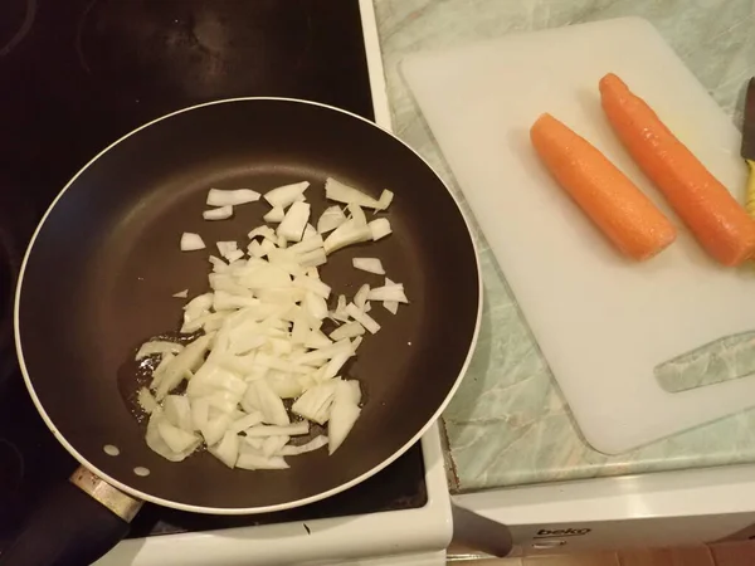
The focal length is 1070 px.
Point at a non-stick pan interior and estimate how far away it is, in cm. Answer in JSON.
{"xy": [145, 266], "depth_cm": 70.9}
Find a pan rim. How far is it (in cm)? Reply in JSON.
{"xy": [277, 504], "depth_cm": 60.2}
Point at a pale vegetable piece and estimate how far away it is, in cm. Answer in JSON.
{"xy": [341, 415], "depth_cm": 64.4}
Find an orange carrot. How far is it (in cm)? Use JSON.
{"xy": [602, 190], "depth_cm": 73.2}
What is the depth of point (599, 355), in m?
0.692
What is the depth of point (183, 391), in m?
0.655
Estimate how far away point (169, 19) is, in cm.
82.8
